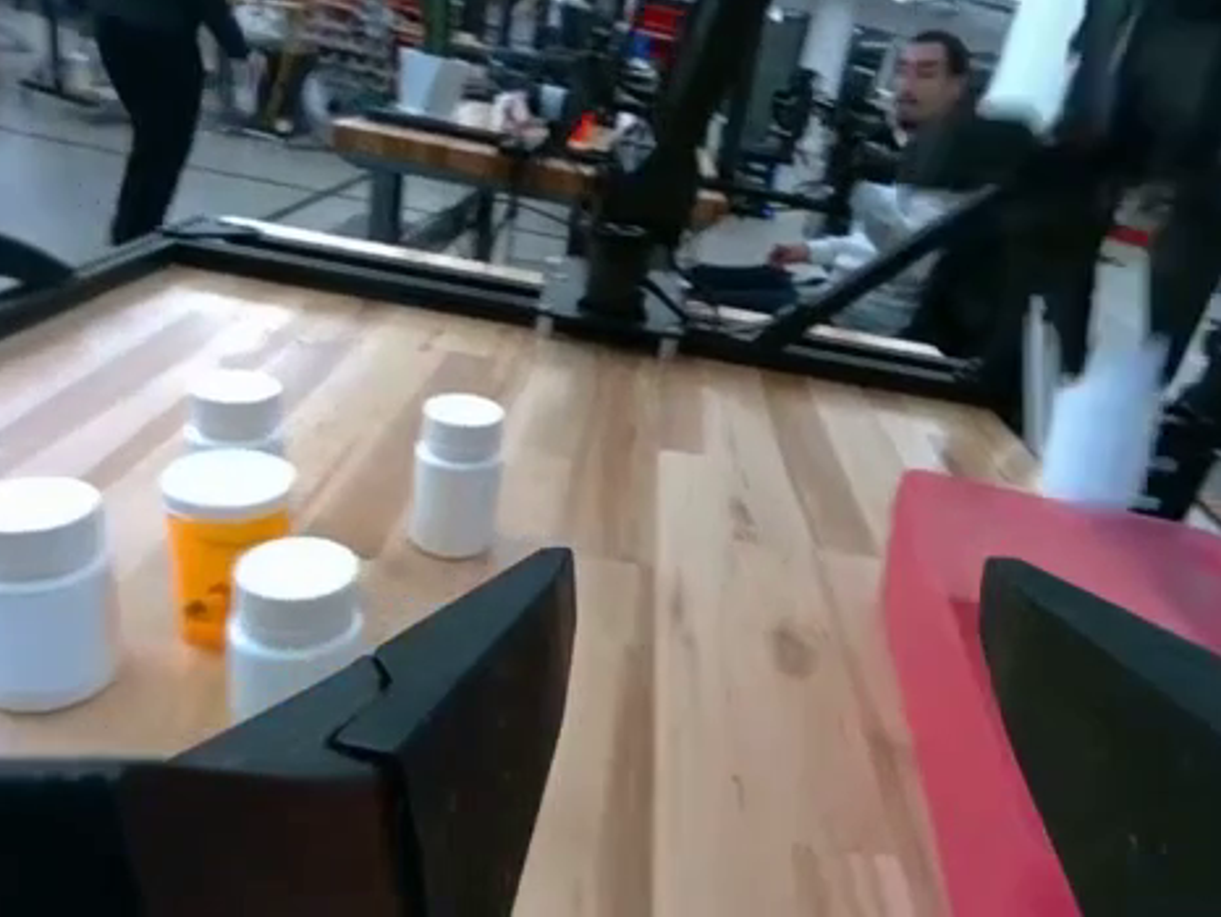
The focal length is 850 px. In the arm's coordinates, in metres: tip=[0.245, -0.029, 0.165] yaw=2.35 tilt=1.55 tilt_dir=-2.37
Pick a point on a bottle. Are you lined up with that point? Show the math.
Bottle: at (35, 575)
Going straight down, the gripper lands: below the image
Gap right in the image ≈ -0.204 m
Gap up in the image ≈ 0.134 m
Image right, in the arm's axes = (cos(yaw), sin(yaw)) = (cos(2.35), sin(2.35)) = (-0.703, 0.711)
Image up, in the arm's axes = (-sin(yaw), cos(yaw)) = (-0.711, -0.703)
Move = gap right × image right + gap up × image up = -0.204 × (-0.703, 0.711) + 0.134 × (-0.711, -0.703) = (0.048, -0.239) m
Target = tip + move = (0.245, -0.029) + (0.048, -0.239) = (0.293, -0.268) m
Length of the move = √(0.048² + (-0.239)²) = 0.244 m
Lined up (within 0.02 m)? 0.244 ≥ 0.02, so no
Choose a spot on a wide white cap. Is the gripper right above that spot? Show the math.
Wide white cap: at (226, 483)
Going straight down, the gripper lands: below the image
Gap right in the image ≈ -0.173 m
Gap up in the image ≈ 0.188 m
Image right, in the arm's axes = (cos(yaw), sin(yaw)) = (cos(2.35), sin(2.35)) = (-0.703, 0.711)
Image up, in the arm's axes = (-sin(yaw), cos(yaw)) = (-0.711, -0.703)
Move = gap right × image right + gap up × image up = -0.173 × (-0.703, 0.711) + 0.188 × (-0.711, -0.703) = (-0.012, -0.255) m
Target = tip + move = (0.245, -0.029) + (-0.012, -0.255) = (0.233, -0.284) m
Length of the move = √((-0.012)² + (-0.255)²) = 0.255 m
Lined up (within 0.02 m)? 0.255 ≥ 0.02, so no
